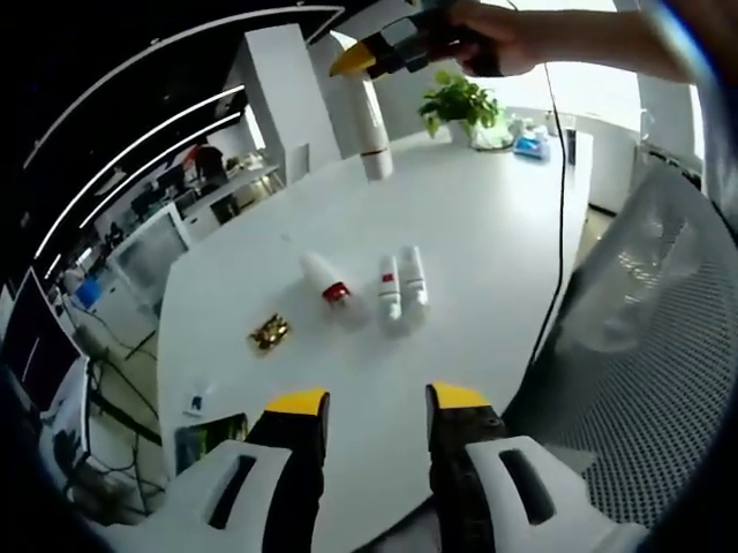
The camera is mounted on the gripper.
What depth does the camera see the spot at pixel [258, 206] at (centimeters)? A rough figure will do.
About 97 cm.
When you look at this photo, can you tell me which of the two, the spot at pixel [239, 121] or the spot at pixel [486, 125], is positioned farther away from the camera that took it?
The spot at pixel [239, 121].
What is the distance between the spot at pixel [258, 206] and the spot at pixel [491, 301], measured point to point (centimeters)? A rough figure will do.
About 101 cm.
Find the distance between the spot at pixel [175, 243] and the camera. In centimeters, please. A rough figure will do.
About 88 cm.
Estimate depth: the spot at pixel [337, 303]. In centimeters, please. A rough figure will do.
About 33 cm.
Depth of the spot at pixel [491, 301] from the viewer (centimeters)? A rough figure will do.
About 29 cm.
